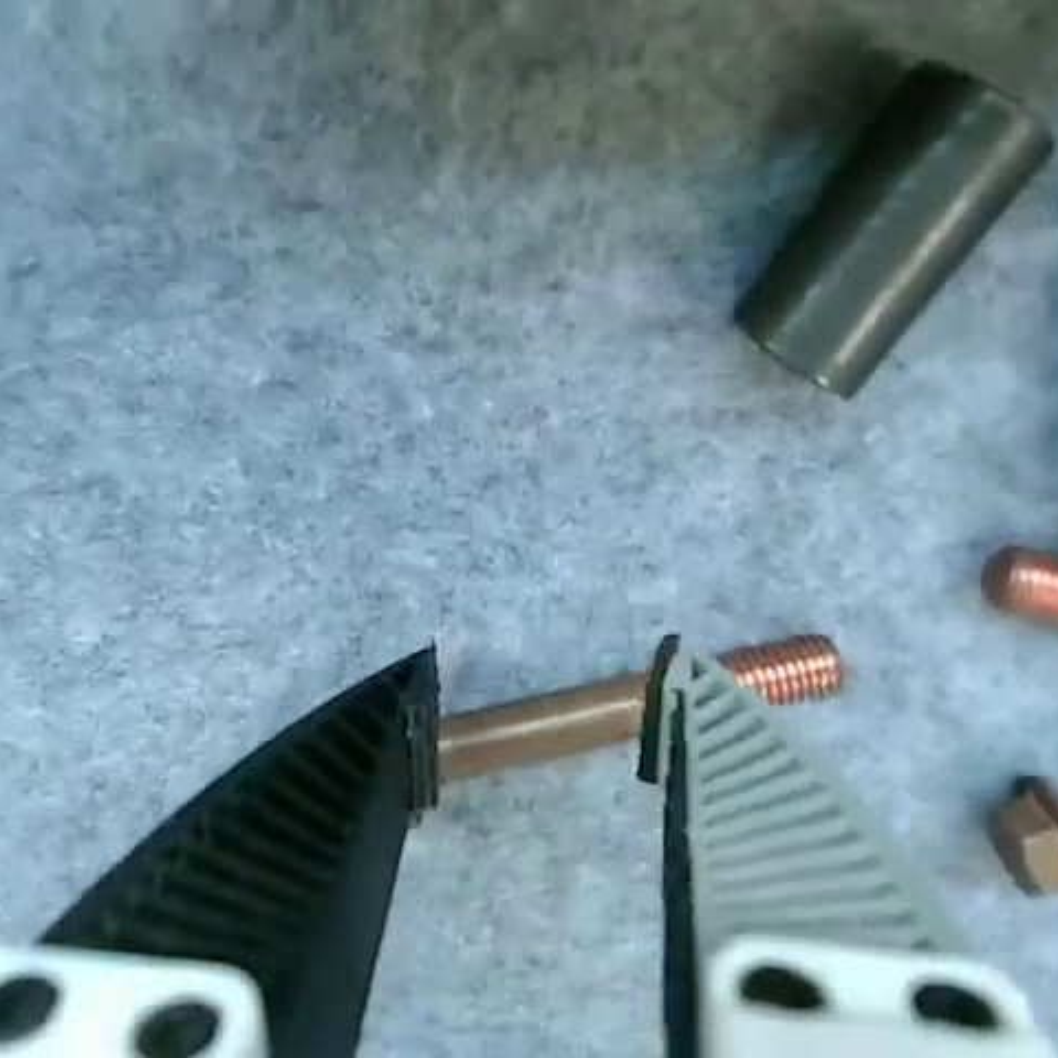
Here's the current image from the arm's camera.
Which way should a virtual pan shift the view, right or left, so that the loose sleeve at (x=895, y=225) drifts toward the edge?
1) right
2) left
2
Which direction, left or right in the image, do you nudge the copper bolt at (x=543, y=721) to move it nearer the loose sleeve at (x=895, y=225)?
1) left
2) right
2
In a Cartesian frame with y pointing up over the image, would subtracting the y of the copper bolt at (x=543, y=721) from the y of the loose sleeve at (x=895, y=225) give a negative or positive number?
1) negative
2) positive
2
